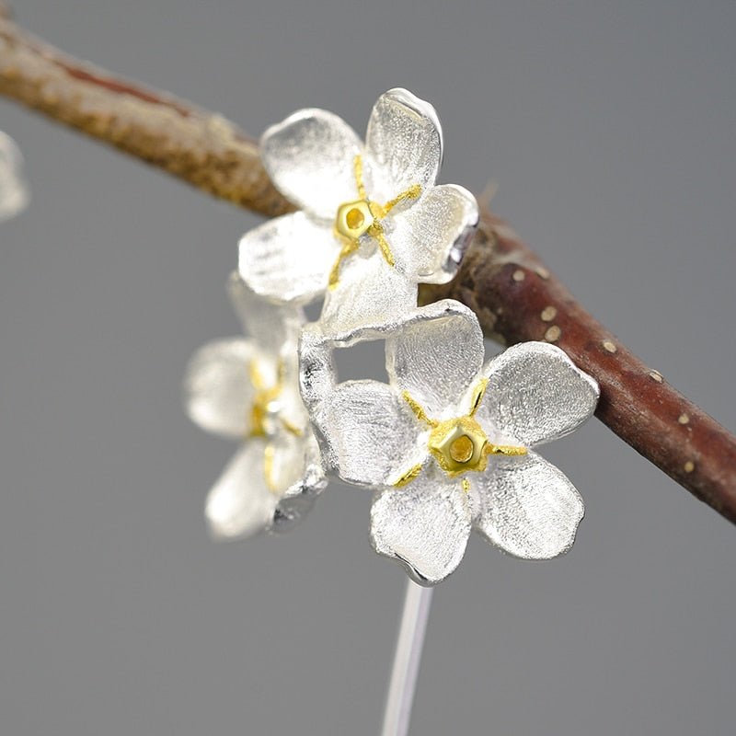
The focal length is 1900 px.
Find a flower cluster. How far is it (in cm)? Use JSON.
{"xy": [429, 358], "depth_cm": 7.0}
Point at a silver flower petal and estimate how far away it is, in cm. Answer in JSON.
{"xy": [536, 394], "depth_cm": 6.9}
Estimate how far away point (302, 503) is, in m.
0.072
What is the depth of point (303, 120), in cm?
7.5
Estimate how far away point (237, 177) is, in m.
0.084
